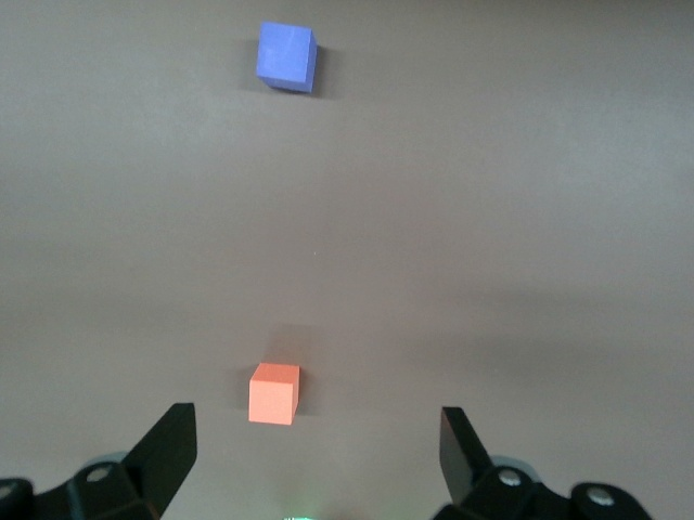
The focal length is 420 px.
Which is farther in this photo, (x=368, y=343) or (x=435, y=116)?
(x=368, y=343)

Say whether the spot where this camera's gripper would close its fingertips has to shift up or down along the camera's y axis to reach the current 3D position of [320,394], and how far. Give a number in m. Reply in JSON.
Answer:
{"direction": "down", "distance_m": 0.143}

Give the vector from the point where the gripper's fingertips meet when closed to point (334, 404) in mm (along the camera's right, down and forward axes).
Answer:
(-12, 159, 478)

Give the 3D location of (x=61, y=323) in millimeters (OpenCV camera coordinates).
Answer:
(-436, 93, 628)

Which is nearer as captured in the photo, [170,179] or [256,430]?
[170,179]

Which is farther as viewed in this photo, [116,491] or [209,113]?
[209,113]

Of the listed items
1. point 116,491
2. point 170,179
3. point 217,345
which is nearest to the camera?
point 116,491

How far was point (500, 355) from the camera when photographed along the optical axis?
617 mm

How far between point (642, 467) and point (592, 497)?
0.731 m

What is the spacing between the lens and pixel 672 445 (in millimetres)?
637

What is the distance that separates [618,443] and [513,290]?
11.91 inches

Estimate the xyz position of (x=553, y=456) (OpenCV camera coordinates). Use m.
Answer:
(0.317, 0.304, 0.647)

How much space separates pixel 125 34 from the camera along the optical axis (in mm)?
543

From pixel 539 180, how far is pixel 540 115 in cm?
8.4

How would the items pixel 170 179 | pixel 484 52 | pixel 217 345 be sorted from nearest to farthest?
pixel 484 52, pixel 170 179, pixel 217 345

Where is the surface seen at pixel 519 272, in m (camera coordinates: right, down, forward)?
(0.240, 0.015, 0.591)

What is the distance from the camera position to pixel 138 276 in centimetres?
61.0

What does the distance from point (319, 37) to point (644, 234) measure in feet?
1.688

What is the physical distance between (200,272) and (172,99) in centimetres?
23.9

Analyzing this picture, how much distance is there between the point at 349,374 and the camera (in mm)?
630

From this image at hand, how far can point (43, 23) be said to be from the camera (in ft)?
1.784

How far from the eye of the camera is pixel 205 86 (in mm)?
553

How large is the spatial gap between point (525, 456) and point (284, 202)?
0.535 metres

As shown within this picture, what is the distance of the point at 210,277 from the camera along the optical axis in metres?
0.607

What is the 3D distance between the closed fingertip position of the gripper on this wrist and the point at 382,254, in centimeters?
43.7

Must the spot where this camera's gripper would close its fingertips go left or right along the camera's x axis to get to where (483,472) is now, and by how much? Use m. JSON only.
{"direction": "right", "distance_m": 0.047}

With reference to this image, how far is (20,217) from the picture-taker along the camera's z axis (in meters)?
0.597
